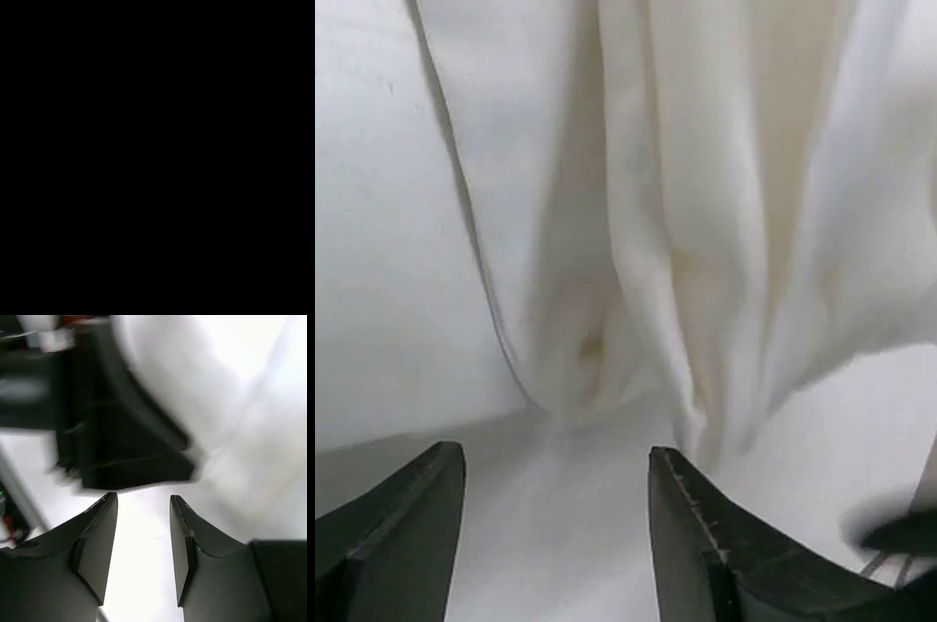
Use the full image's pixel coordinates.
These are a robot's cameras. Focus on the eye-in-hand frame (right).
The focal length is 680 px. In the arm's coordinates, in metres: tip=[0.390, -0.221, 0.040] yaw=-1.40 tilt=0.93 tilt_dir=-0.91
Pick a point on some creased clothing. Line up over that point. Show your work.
Creased clothing: pixel (729, 221)
Spot straight below the gripper: (476, 420)
Gap right in the image ≈ 0.031 m
Gap up in the image ≈ 0.050 m
Image right, in the arm's axes = (cos(yaw), sin(yaw)) = (cos(-1.40), sin(-1.40)) = (0.170, -0.985)
Image up, in the arm's axes = (-sin(yaw), cos(yaw)) = (0.985, 0.170)
Move = gap right × image right + gap up × image up = 0.031 × (0.170, -0.985) + 0.050 × (0.985, 0.170) = (0.055, -0.022) m
Goal = tip + move = (0.390, -0.221) + (0.055, -0.022) = (0.445, -0.243) m
Length of the move = √(0.055² + (-0.022)²) = 0.059 m
Lined up before the move (within 0.02 m)? 0.059 ≥ 0.02, so no
